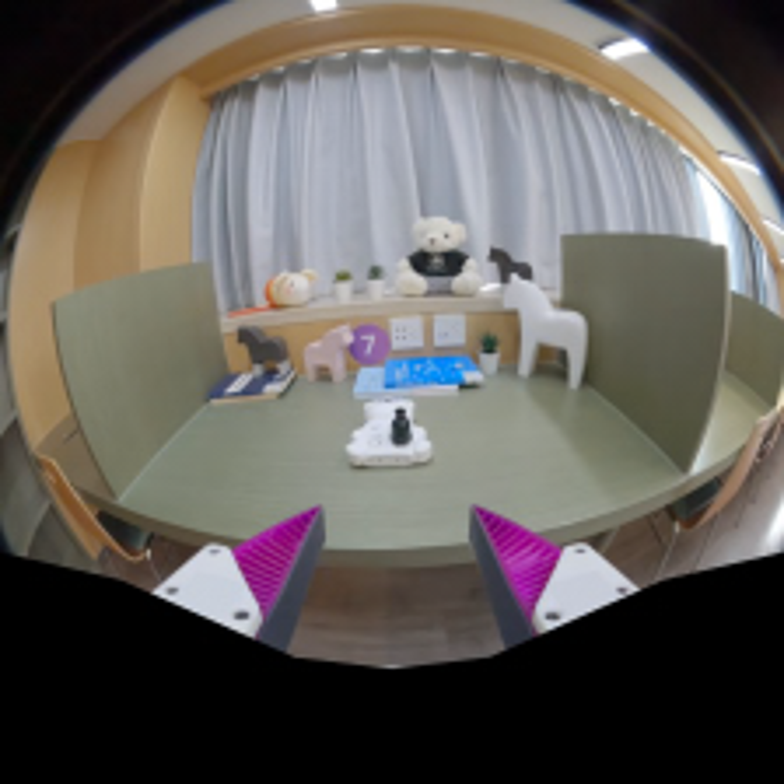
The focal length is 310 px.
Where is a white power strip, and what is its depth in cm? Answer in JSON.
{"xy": [390, 442], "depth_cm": 47.6}
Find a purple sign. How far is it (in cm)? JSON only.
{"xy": [369, 348], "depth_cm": 84.5}
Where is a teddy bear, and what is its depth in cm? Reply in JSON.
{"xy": [439, 253], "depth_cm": 81.3}
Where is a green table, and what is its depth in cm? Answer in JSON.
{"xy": [246, 474], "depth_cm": 46.5}
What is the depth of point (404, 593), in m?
0.947
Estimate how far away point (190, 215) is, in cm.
95.0
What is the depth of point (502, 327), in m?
0.812
